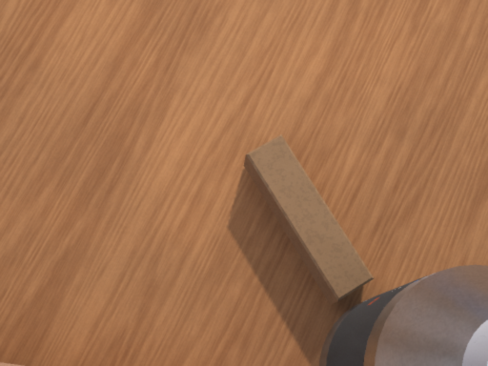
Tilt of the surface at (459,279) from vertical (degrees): 32
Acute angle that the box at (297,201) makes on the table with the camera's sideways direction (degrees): 59
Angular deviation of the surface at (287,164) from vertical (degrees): 90
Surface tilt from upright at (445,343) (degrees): 32
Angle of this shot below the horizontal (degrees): 75
